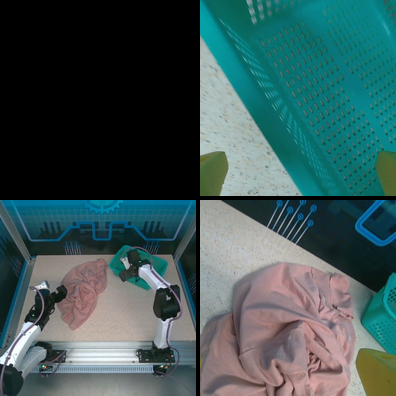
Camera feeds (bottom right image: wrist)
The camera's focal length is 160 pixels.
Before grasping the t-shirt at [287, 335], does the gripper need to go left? No
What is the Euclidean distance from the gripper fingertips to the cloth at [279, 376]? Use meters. 0.165 m
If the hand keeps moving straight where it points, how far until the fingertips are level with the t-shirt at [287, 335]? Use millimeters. 148 mm
